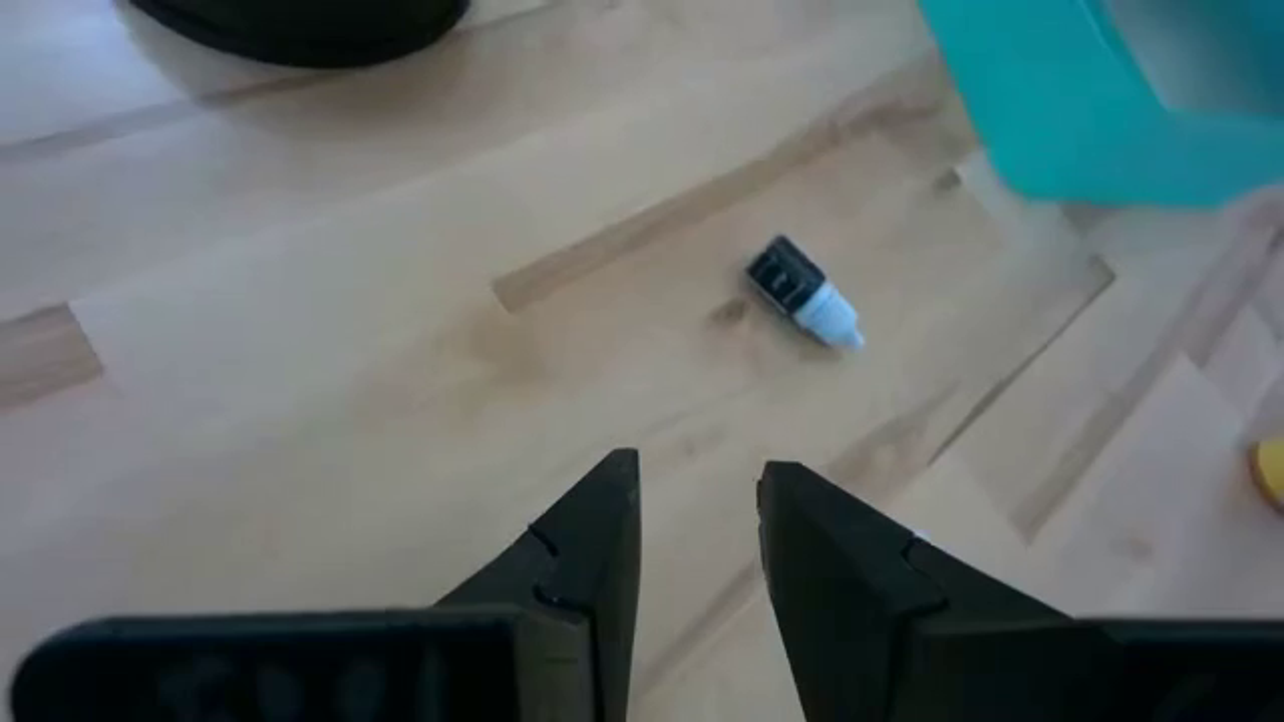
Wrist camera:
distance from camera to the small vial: 22.4 cm
